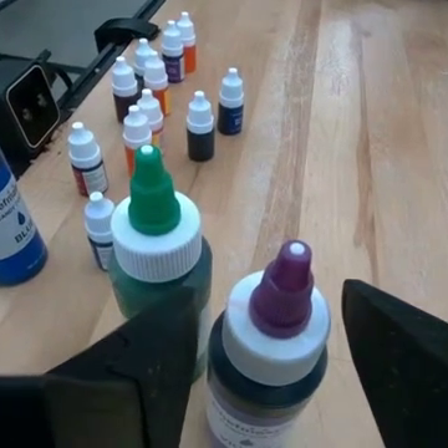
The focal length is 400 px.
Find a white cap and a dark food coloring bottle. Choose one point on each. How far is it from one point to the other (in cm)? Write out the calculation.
White cap: pixel (199, 110), depth ≈ 25.9 cm
Dark food coloring bottle: pixel (161, 261), depth ≈ 11.8 cm
Difference across the image ≈ 8.5 cm
Depth difference = 25.9 - 11.8 = 14.1 cm
Distance = sqrt(difference across the image^2 + depth difference^2) = sqrt(8.5^2 + 14.1^2) = 16.5 cm
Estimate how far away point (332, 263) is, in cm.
23.2
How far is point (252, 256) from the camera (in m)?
0.232
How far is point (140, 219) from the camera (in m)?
0.114
